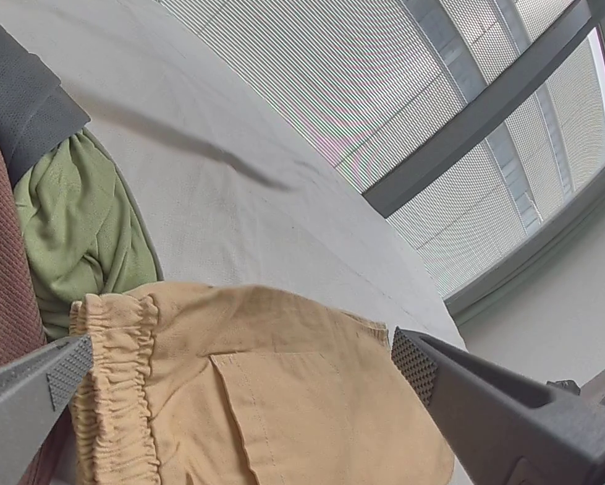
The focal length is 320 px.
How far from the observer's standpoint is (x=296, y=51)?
3.264ft

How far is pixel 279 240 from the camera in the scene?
0.421 metres

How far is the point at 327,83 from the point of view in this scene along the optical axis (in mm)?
1102

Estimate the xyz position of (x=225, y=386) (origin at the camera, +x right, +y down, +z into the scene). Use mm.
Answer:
(-40, 81, 171)

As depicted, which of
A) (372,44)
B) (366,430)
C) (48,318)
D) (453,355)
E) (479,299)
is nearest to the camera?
(453,355)

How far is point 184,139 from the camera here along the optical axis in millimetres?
355

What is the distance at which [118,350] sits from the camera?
11.7 centimetres

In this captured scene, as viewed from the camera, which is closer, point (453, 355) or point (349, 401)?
point (453, 355)

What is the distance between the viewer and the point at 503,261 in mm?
1782

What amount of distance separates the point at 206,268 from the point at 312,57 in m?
1.016

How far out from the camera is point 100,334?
112 millimetres

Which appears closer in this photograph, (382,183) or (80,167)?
(80,167)

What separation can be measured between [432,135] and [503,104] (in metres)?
0.344

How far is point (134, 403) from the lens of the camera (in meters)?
0.118

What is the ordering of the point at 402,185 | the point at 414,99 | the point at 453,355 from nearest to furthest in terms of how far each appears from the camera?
the point at 453,355, the point at 414,99, the point at 402,185

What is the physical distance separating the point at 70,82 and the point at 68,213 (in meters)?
0.179

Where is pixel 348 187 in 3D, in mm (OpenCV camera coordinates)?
(178, -203, 1213)

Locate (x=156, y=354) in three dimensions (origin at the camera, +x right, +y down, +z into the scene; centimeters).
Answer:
(-6.3, 5.3, 13.4)

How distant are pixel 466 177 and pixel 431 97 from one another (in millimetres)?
447

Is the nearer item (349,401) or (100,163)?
(100,163)

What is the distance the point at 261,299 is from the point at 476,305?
2.058 m

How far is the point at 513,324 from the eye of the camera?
1.789 m

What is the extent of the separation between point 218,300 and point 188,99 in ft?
1.292
